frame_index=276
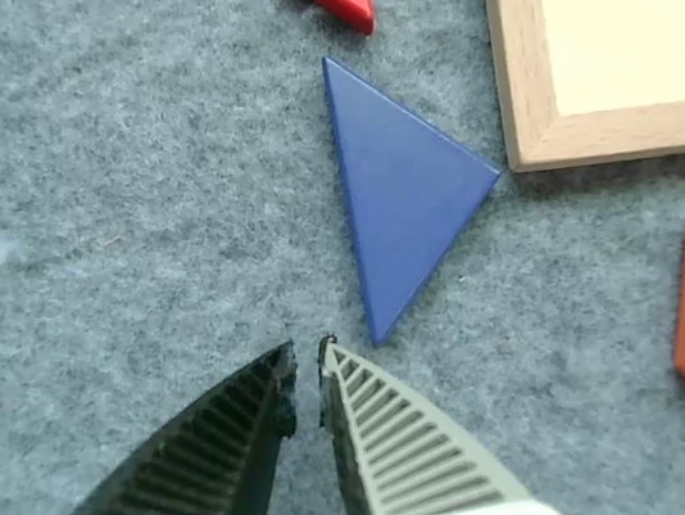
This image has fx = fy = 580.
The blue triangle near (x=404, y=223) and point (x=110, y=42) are 3.3 inches apart.
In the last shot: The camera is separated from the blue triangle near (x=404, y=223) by 5.0 inches.
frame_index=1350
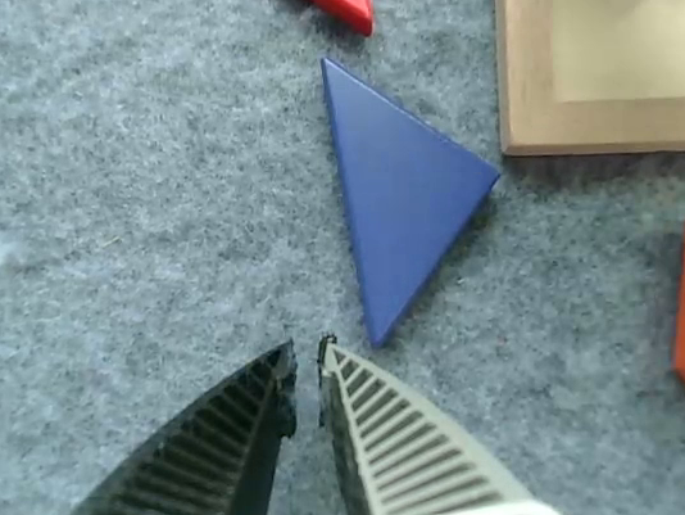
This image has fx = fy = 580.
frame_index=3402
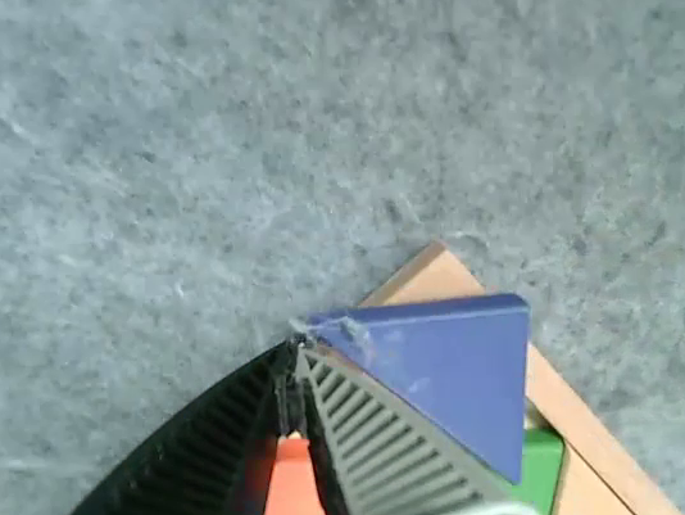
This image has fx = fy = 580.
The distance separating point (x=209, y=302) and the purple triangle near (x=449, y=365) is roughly 2.2 inches.
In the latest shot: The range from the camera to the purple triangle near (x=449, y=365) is 5.0 inches.
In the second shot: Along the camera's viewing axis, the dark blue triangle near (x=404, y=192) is 5.0 inches out.
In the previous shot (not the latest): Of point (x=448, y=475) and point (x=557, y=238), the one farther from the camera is point (x=557, y=238).
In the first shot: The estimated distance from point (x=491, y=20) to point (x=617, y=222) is 2.1 inches.
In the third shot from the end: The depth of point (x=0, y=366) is 5.3 inches.
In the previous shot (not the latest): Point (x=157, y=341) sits 5.3 inches from the camera.
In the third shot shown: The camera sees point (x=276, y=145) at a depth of 4.9 inches.
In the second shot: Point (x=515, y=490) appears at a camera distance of 3.3 inches.
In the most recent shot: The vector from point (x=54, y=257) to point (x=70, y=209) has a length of 0.5 inches.
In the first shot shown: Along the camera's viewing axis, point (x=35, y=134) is 5.5 inches out.
